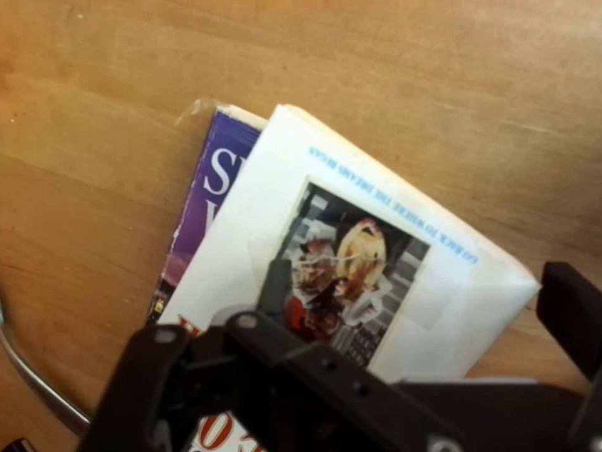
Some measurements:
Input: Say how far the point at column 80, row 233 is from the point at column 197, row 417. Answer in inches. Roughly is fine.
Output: 7 in
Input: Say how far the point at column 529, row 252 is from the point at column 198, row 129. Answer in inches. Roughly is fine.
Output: 6 in
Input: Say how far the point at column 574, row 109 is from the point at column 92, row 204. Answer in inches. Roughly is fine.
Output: 9 in
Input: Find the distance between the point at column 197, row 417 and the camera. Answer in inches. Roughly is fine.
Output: 5 in
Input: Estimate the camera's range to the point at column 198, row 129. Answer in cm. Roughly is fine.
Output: 23 cm
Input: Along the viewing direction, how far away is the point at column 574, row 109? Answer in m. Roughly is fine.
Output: 0.17 m
